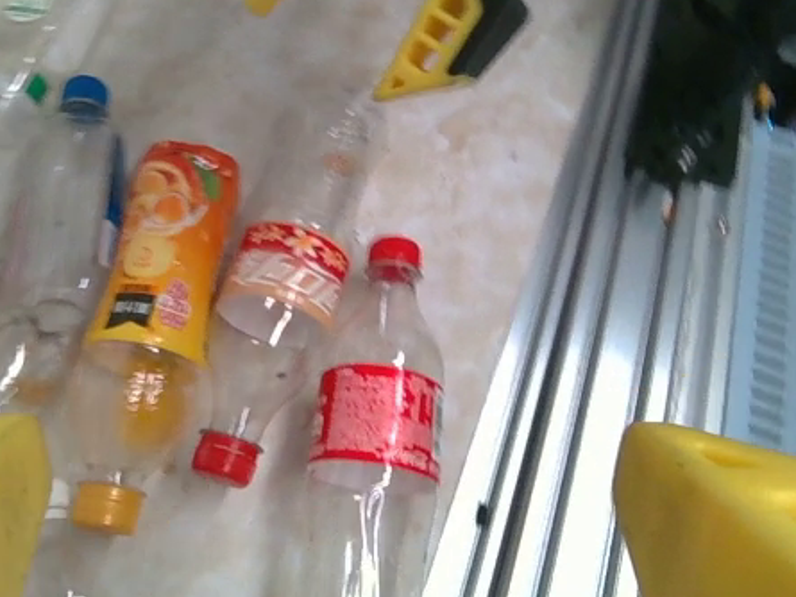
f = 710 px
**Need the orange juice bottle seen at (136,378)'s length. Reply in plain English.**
close to 198 millimeters

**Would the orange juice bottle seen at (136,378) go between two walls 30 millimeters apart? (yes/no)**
no

